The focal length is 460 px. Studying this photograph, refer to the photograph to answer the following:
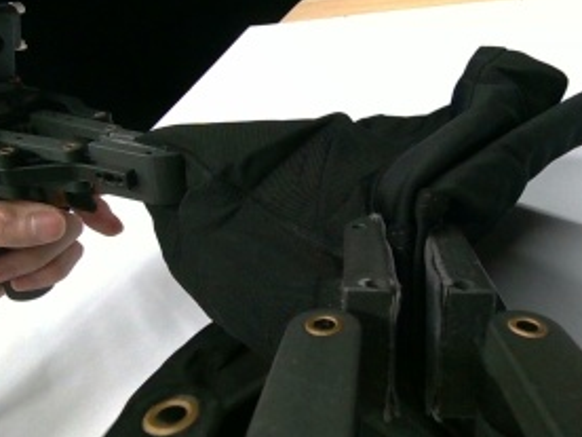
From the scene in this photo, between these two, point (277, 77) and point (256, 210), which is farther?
point (277, 77)

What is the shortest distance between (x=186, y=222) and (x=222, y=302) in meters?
0.045

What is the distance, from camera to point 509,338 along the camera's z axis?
2.45 inches

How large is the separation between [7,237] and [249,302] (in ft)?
0.465

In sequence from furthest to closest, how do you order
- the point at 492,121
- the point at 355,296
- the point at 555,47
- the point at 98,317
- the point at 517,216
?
1. the point at 98,317
2. the point at 555,47
3. the point at 517,216
4. the point at 492,121
5. the point at 355,296

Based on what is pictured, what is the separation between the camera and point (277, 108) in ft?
1.397

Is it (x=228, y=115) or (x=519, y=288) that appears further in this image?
(x=228, y=115)

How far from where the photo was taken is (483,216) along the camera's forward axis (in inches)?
3.75

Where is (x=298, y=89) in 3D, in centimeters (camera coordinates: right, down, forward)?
(0.8, -11.9, 42.6)

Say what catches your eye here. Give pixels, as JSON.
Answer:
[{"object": "cloth", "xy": [327, 207]}]

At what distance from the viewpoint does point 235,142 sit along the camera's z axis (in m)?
0.185

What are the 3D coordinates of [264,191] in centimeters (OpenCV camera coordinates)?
(-0.9, -1.0, 17.4)

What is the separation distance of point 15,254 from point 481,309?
0.825ft

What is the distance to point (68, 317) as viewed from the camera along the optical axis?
407mm

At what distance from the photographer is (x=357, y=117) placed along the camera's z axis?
0.329 metres

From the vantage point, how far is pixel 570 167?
0.644 feet

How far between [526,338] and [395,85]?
0.963 feet

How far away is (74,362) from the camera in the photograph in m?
0.354
